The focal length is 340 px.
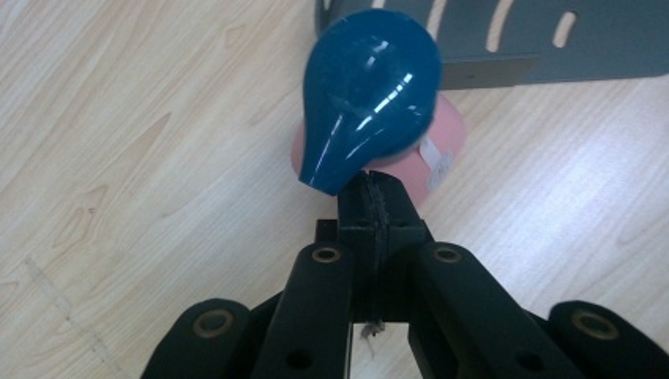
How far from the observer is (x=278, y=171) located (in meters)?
0.236

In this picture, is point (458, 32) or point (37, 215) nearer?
point (458, 32)

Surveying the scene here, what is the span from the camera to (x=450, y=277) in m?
0.068

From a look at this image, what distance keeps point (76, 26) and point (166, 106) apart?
0.108 meters

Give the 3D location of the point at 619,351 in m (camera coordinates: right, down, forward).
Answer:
(0.042, 0.024, 0.051)

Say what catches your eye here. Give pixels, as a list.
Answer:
- pink bottle (444, 147)

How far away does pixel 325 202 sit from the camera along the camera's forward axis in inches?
9.03

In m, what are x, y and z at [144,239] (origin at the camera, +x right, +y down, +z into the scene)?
(-0.137, 0.036, 0.246)

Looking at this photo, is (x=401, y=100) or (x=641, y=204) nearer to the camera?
(x=401, y=100)

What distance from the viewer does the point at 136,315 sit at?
0.241 metres

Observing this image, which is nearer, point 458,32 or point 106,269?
point 458,32

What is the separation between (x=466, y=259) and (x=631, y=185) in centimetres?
20.0

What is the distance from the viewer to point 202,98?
249mm

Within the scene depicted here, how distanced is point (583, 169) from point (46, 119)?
15.19 inches

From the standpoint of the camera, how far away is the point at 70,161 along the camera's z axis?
0.260 m

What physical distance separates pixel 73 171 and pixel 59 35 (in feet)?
0.368

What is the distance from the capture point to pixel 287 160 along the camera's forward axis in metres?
0.236

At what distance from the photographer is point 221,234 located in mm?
237
